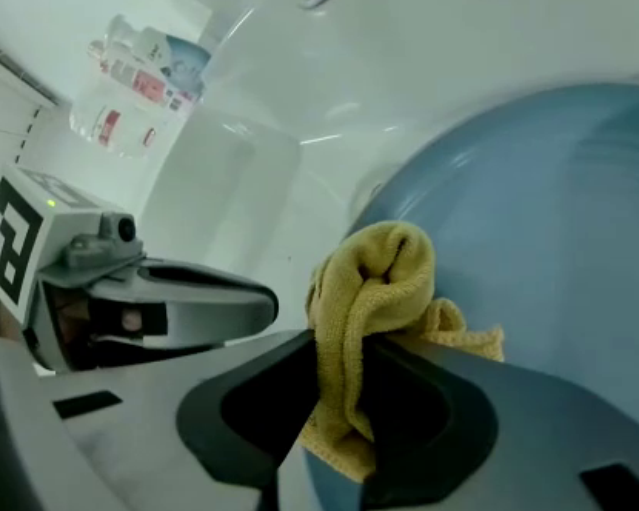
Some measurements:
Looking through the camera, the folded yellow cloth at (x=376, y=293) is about 0.094 m away.
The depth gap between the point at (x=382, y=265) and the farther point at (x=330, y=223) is 0.096 m.
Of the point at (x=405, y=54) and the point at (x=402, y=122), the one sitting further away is the point at (x=402, y=122).
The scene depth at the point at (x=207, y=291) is 0.125 m.
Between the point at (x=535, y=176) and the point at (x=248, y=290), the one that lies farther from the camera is the point at (x=248, y=290).
